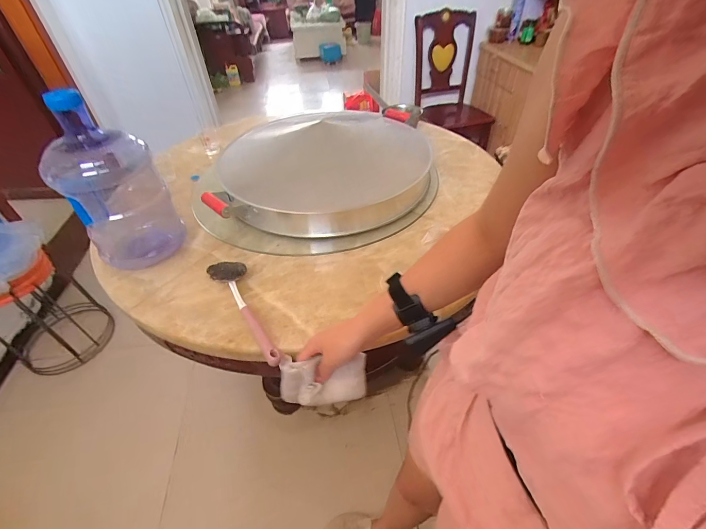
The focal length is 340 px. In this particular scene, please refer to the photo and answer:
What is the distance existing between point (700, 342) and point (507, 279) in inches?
3.46

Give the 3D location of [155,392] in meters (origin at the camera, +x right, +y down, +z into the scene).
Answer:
(-0.815, 0.530, 1.394)

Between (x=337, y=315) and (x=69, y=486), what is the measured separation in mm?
1303

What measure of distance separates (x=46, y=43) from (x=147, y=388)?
200.3 centimetres

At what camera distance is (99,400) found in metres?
1.423

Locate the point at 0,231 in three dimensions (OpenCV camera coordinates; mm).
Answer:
(-1187, -110, 1138)

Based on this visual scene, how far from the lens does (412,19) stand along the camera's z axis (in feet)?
6.982

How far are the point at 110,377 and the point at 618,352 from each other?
183.3cm

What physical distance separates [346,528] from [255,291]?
2.532ft

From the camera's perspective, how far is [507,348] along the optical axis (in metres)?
0.190

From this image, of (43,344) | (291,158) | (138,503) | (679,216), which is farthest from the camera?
(43,344)

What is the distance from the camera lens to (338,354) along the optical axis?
1.452ft

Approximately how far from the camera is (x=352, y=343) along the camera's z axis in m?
0.441

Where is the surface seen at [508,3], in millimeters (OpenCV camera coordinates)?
(1007, -1691, 2191)

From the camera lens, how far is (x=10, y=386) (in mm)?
1355

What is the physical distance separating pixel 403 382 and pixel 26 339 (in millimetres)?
1643

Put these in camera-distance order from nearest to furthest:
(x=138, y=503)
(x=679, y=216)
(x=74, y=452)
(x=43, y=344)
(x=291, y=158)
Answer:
(x=679, y=216), (x=291, y=158), (x=138, y=503), (x=74, y=452), (x=43, y=344)

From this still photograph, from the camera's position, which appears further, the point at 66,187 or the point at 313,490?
the point at 313,490

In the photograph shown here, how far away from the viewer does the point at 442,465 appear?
1.244 feet

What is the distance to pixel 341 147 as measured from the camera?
105.7cm

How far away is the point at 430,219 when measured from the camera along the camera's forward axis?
93.9 centimetres

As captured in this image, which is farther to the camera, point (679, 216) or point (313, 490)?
point (313, 490)

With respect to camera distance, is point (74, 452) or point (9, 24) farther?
point (9, 24)
